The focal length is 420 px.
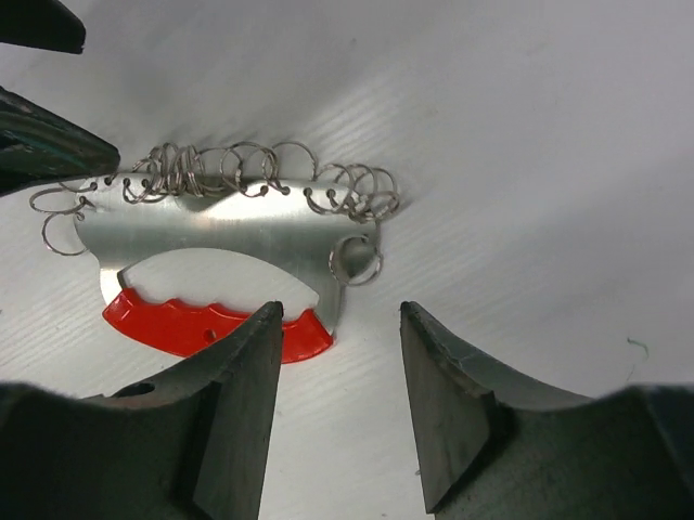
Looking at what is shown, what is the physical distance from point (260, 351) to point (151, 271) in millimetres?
125

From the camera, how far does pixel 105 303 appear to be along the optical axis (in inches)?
8.49

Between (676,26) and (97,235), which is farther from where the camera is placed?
(97,235)

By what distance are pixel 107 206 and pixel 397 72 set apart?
151 mm

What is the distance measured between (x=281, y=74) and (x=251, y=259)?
0.268ft

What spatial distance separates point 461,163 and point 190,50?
0.13 m

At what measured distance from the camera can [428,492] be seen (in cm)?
10.1

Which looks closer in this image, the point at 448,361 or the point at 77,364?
the point at 448,361

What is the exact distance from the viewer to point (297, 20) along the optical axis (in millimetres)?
174

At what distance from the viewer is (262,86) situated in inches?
7.12

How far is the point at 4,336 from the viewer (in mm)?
234

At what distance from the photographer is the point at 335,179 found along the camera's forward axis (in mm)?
180

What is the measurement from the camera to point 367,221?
180 mm

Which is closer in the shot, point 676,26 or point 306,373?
point 676,26

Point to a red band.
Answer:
[195, 328]

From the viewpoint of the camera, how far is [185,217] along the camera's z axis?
0.20 metres

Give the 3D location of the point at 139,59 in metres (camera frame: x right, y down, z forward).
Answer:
(-0.094, -0.092, 0.191)

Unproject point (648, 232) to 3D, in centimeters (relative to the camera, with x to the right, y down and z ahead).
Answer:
(11.5, -1.1, 15.9)
